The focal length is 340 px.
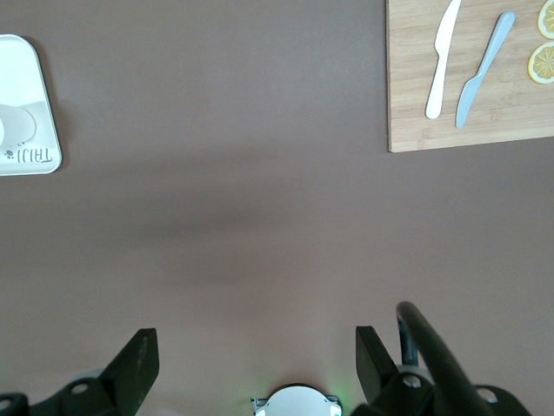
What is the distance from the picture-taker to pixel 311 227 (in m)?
0.61

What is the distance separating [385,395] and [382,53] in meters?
0.54

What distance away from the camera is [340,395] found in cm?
72.4

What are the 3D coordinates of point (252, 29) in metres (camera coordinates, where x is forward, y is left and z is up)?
(0.524, 0.038, 0.279)

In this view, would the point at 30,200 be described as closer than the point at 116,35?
No

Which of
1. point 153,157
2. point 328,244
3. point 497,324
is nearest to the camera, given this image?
point 153,157

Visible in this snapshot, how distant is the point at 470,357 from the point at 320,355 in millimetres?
311

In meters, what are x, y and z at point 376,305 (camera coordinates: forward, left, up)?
(0.659, -0.195, -0.193)

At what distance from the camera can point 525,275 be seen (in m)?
0.63

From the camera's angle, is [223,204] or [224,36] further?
[223,204]

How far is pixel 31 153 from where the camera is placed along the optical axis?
23.00 inches

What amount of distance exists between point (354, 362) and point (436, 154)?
44.7 cm

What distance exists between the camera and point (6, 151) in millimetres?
586

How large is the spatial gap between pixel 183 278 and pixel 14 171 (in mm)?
353

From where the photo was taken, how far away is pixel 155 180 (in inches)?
23.46

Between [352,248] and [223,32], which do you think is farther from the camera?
[352,248]

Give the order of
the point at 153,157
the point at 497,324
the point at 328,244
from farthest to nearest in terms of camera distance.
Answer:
the point at 497,324, the point at 328,244, the point at 153,157

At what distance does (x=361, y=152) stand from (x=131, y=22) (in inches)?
16.68

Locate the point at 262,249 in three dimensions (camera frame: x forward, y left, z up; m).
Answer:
(0.629, 0.028, -0.077)

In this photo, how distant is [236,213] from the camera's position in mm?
611

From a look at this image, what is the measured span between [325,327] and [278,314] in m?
0.10

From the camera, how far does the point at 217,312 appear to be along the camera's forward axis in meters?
0.67

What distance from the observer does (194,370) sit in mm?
712
